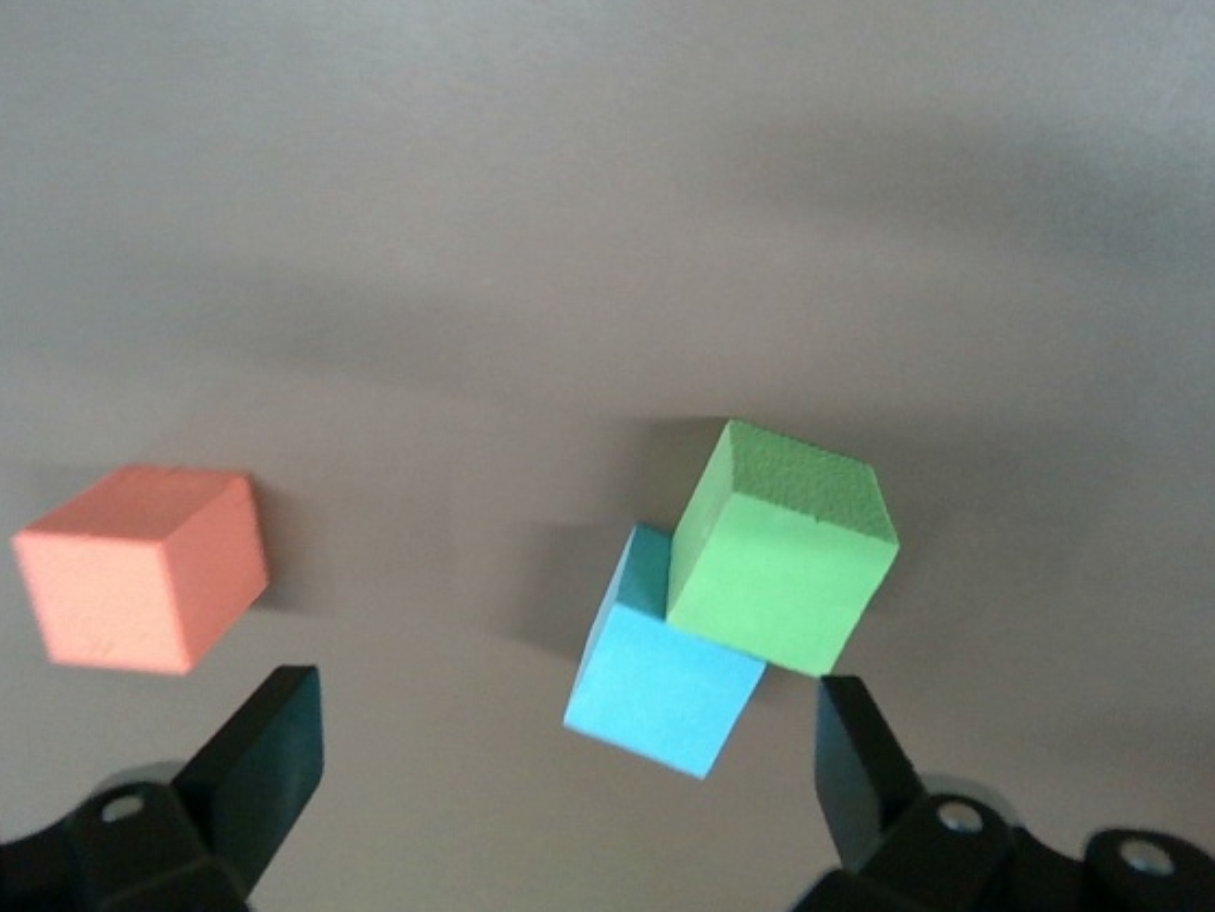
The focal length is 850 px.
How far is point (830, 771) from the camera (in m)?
0.140
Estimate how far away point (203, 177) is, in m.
0.318
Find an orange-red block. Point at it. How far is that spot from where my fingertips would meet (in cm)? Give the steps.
Where the fingertips would meet: at (570, 717), depth: about 16.4 cm
Orange-red block: at (144, 564), depth: about 31.5 cm
Forward = object depth - fingertip depth = 31.5 - 16.4 = 15.1 cm
Right of the fingertips: about -16.9 cm
Down from the fingertips: about 0.0 cm
Straight-line distance = sqrt(forward^2 + right^2 + down^2) = sqrt(15.1^2 + (-16.9)^2 + 0.0^2) = 22.7 cm
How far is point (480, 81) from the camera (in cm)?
29.4
